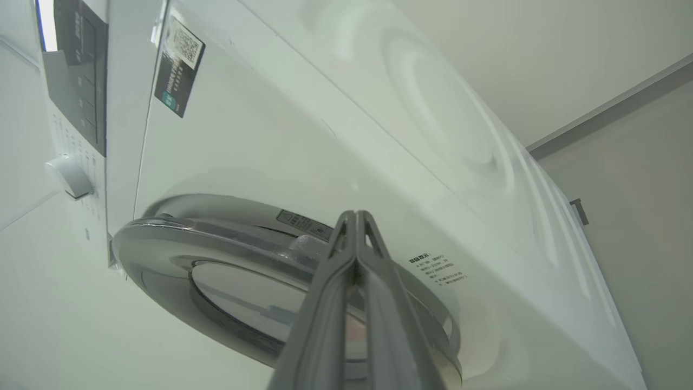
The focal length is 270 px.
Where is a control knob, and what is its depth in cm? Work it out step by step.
Location: (67, 176)
Opposite edges: (59, 185), (81, 169)
Size in pixels = sqrt((81 - 59)^2 + (185 - 169)^2) = 27 px
Actual size ≈ 2.8 cm
Depth = focal length * actual size / size in pixels = 270 * 2.8 / 27 = 28.0 cm
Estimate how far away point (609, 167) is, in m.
0.614
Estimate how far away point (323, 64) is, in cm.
19.0
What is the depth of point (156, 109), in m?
0.204
